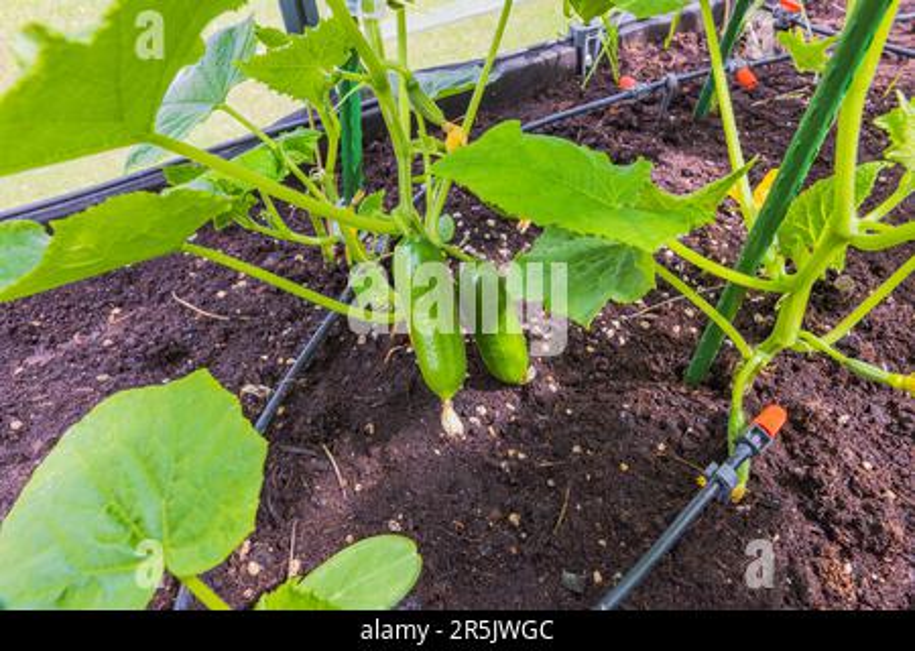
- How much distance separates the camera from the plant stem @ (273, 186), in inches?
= 20.4
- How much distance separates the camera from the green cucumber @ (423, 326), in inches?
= 24.6
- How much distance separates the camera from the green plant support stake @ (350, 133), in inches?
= 32.1
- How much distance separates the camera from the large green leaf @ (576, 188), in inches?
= 20.0
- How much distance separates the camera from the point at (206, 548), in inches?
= 18.2
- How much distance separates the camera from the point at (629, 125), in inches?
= 37.6
